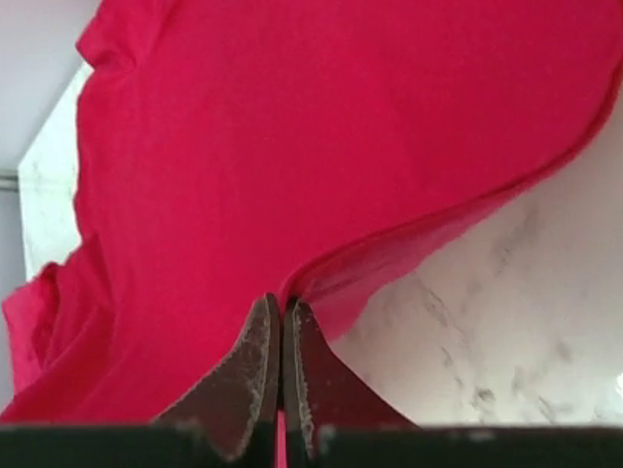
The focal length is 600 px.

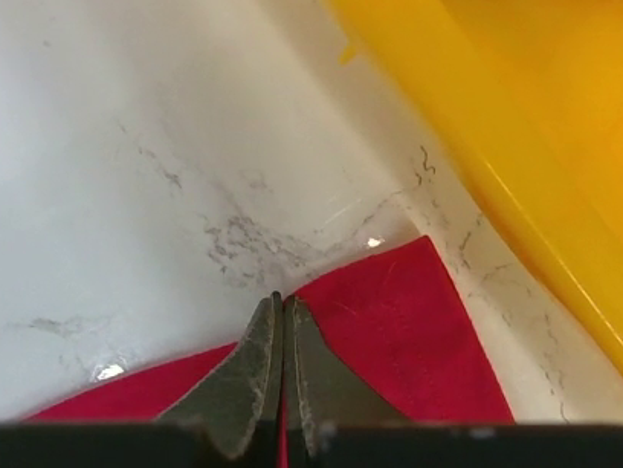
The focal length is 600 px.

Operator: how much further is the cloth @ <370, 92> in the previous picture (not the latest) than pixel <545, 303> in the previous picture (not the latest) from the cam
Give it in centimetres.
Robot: roughly 7.9 cm
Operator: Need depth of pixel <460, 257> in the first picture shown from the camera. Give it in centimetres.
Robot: roughly 31.0 cm
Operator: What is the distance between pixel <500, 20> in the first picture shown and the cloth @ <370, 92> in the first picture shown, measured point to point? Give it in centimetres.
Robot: roughly 8.8 cm
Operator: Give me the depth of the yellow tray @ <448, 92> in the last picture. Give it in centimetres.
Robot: roughly 8.7 cm
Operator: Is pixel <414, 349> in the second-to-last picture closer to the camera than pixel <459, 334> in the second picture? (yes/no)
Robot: no
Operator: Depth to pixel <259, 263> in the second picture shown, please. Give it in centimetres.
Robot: roughly 15.2 cm
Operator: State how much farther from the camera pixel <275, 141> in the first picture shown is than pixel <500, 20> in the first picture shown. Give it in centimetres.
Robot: roughly 13.3 cm
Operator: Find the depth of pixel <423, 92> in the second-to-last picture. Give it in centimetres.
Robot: roughly 32.5 cm
